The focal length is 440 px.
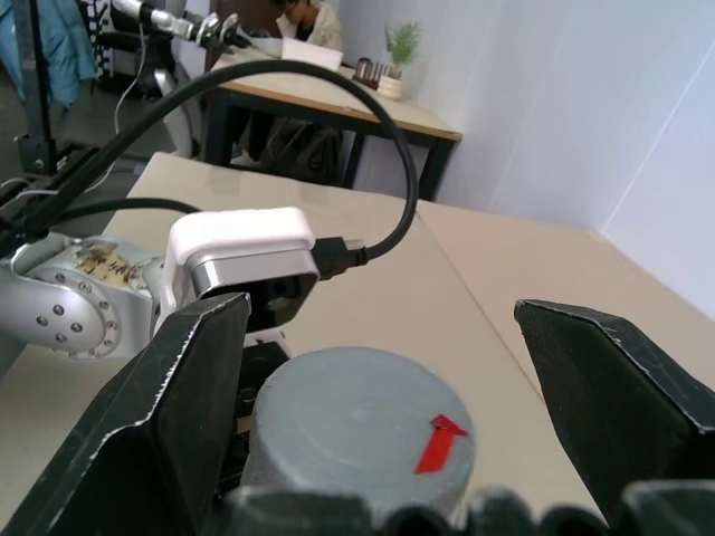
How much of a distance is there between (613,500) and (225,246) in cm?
11.3

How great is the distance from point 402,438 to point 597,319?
41 mm

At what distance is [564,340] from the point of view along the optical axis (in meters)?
0.083

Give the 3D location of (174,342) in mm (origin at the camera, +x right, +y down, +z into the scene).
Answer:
(-28, 13, 71)

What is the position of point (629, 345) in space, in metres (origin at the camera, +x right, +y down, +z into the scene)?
(0.046, 0.013, 0.069)

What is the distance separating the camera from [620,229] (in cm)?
82.9

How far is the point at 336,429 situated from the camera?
0.080 m

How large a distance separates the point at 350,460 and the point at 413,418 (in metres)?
0.017

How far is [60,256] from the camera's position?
8.43 inches

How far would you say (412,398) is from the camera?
9.0 cm

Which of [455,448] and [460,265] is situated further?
[460,265]

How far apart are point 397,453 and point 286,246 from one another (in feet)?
0.274

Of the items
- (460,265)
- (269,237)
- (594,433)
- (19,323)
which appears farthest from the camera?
(460,265)

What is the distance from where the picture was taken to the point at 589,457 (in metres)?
0.076

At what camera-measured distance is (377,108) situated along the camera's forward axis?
0.213 m

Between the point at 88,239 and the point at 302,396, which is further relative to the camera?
the point at 88,239

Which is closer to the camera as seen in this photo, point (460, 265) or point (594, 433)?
point (594, 433)

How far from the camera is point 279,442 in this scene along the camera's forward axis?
75 millimetres

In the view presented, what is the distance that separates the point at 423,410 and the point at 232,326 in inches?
1.70

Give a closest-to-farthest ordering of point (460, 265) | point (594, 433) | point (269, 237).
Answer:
point (594, 433) → point (269, 237) → point (460, 265)

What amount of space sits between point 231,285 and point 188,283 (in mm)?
16

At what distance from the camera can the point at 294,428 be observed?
0.078 m

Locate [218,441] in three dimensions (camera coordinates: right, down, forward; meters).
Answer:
(-0.024, 0.033, 0.081)
